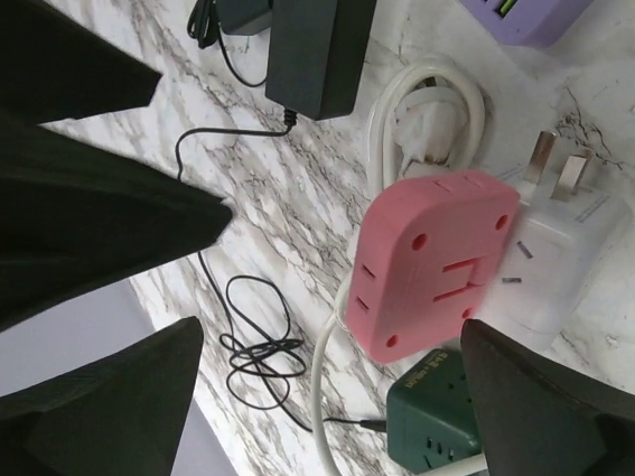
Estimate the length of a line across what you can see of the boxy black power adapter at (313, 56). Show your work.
Physical size ≈ 5.3 cm
Endpoints: (268, 53), (363, 61)
Apparent size = sqrt((363 - 268)^2 + (61 - 53)^2) = 95 px
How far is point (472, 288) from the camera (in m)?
0.158
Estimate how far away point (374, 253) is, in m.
0.128
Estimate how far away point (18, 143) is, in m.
0.073
